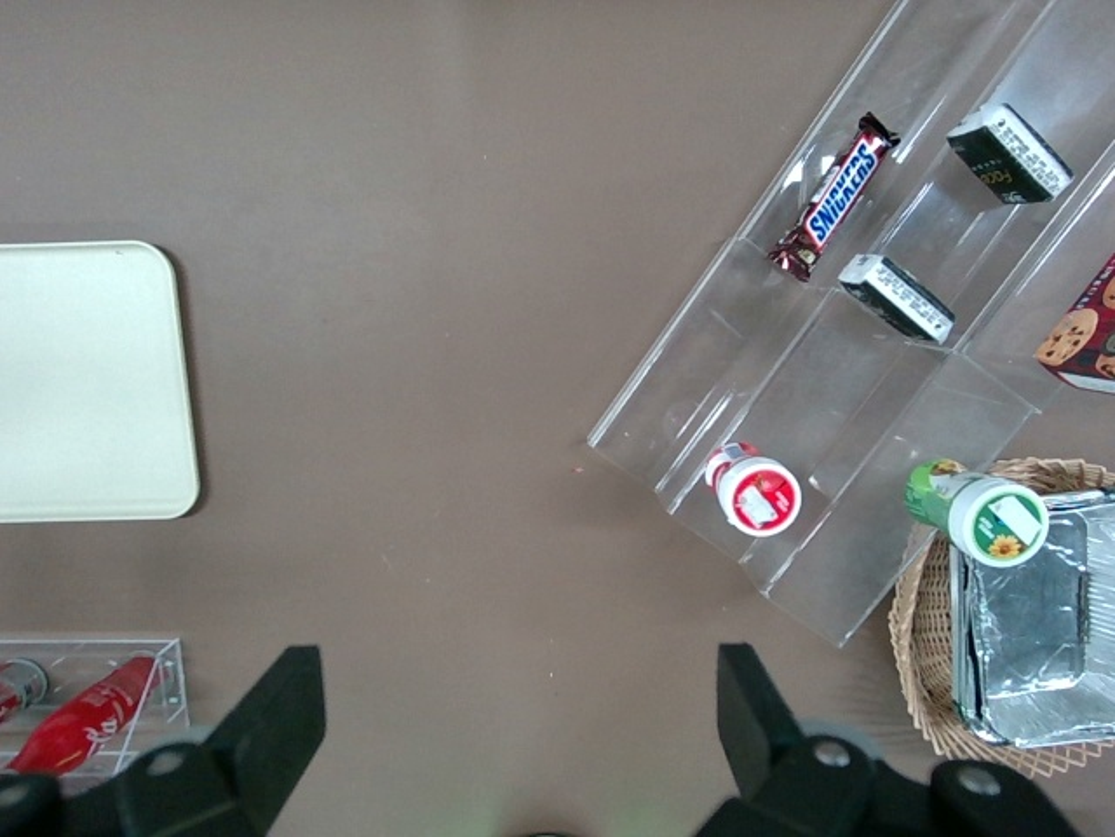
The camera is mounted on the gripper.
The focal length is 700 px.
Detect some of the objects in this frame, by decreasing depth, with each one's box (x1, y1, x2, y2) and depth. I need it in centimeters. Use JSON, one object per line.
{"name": "chocolate bar", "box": [768, 113, 901, 281], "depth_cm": 50.9}
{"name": "chocolate bar", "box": [840, 255, 955, 344], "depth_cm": 47.1}
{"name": "white bottle red cap", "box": [706, 443, 801, 537], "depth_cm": 43.6}
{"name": "green seasoning bottle", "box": [904, 459, 1049, 567], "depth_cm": 39.4}

